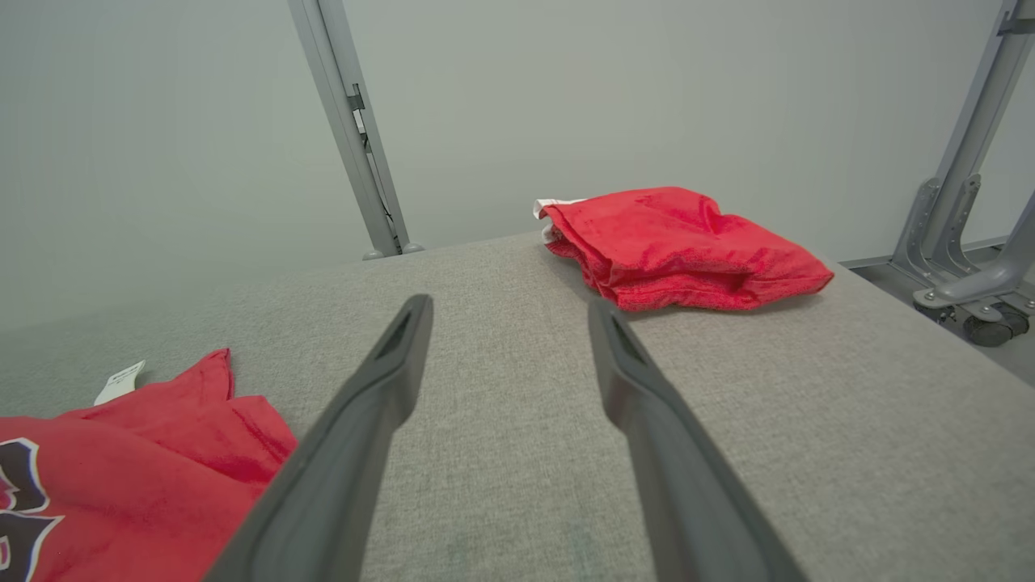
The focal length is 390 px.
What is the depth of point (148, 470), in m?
0.167
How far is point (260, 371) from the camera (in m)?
0.252
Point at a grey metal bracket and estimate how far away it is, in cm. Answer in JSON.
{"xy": [950, 259], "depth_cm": 72.3}
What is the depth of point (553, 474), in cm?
17.2
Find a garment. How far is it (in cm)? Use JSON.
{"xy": [663, 251], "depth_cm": 25.0}
